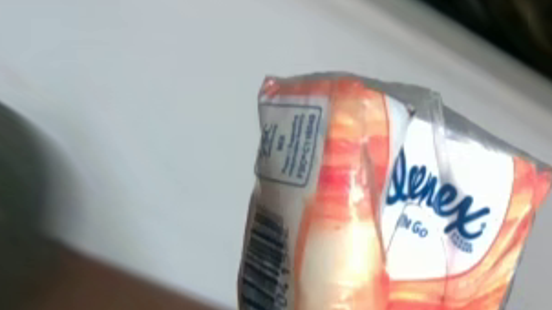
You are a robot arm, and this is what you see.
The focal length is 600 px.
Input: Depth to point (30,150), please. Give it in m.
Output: 0.308 m or so.
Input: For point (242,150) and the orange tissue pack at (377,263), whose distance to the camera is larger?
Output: That's point (242,150).
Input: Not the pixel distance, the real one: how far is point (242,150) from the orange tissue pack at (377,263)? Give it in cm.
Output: I get 44.2 cm.
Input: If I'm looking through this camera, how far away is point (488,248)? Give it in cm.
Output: Roughly 9.8 cm from the viewpoint.
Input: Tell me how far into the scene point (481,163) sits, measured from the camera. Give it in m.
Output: About 0.095 m from the camera.
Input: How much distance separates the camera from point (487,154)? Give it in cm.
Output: The camera is 9.5 cm from point (487,154).
